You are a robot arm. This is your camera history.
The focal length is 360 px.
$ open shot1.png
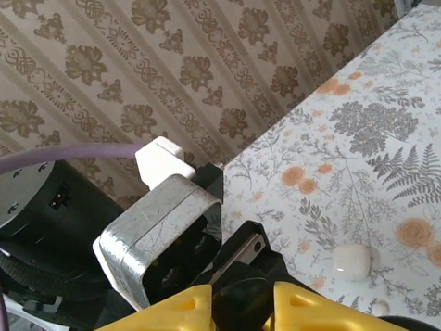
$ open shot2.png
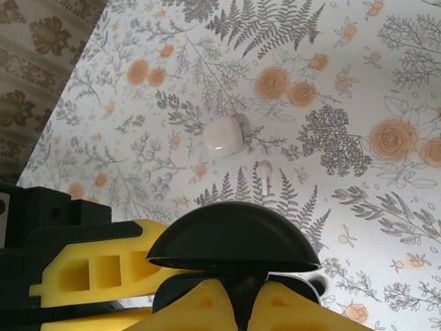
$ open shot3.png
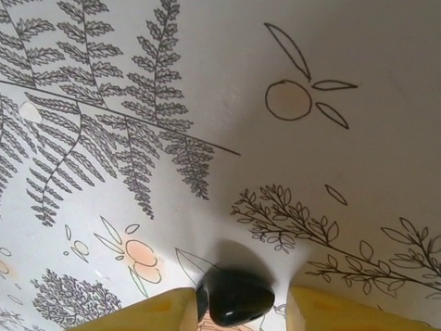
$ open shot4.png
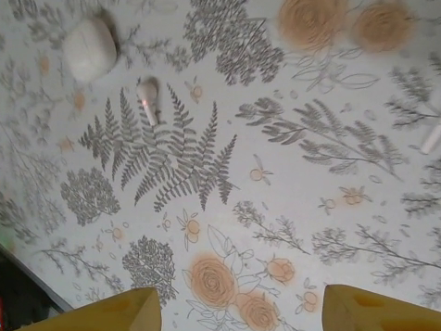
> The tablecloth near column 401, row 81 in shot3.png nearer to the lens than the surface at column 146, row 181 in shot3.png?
Yes.
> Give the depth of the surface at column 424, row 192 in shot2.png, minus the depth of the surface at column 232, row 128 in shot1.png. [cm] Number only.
-46.2
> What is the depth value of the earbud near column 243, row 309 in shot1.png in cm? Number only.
8.3
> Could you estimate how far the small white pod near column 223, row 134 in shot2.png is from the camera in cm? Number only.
40.6
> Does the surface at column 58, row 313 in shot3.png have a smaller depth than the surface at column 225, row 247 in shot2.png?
No.
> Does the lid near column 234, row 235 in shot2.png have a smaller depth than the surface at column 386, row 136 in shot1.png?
Yes.
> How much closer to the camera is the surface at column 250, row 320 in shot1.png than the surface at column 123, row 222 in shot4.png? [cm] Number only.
22.7
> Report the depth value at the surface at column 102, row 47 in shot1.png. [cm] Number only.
61.3
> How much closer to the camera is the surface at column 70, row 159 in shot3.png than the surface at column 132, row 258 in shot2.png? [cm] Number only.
2.4
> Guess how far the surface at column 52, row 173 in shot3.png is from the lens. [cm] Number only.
10.4
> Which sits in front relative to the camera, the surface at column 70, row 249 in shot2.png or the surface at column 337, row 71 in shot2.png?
surface at column 70, row 249 in shot2.png
